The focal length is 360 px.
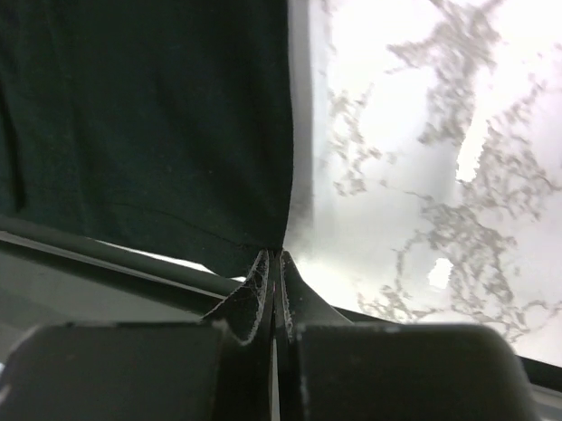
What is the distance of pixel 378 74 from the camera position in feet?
0.421

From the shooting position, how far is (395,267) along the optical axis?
151mm

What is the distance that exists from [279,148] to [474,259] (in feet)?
0.292

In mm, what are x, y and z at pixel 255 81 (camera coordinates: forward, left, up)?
(140, 10, 51)

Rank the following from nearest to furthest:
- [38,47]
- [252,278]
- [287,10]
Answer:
[252,278], [287,10], [38,47]

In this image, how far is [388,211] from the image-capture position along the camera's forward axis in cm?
14.4

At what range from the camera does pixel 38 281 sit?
0.816ft

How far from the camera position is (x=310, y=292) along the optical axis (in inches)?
3.86

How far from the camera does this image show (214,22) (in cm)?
13.6

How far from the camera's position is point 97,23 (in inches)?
6.16

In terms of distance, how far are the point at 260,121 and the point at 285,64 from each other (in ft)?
0.079

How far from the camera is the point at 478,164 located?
126 millimetres

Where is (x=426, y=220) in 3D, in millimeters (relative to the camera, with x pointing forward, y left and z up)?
(139, -57, -4)

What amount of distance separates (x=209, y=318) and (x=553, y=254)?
0.408 feet

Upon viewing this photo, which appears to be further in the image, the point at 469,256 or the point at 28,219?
the point at 28,219

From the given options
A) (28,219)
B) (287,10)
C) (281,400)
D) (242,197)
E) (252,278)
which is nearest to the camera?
(281,400)

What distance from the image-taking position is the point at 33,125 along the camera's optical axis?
0.195m

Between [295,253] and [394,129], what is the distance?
7.0cm

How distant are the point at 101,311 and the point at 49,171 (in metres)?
0.096

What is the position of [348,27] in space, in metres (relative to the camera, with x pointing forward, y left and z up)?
(0.127, -0.024, 0.066)

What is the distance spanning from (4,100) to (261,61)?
0.162 m

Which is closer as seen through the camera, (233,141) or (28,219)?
(233,141)
